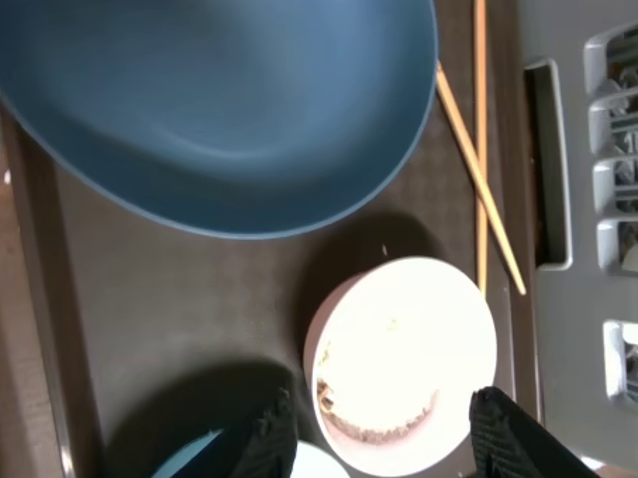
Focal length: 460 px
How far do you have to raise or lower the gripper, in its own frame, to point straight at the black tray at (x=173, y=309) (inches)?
Down: 2.3 inches

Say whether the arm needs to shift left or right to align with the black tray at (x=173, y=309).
Left

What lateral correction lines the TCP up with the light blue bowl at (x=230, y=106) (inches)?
Left: 3.1 inches

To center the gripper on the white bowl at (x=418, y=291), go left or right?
Right

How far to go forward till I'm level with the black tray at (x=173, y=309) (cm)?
About 12.4 centimeters

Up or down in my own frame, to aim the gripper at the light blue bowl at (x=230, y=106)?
Up

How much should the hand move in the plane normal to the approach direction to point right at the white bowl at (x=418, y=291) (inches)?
Right: 1.0 inches / down: 2.9 inches

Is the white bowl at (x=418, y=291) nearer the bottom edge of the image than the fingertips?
No

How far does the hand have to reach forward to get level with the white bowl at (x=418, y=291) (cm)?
About 17.0 centimeters

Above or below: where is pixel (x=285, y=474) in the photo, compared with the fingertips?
Below

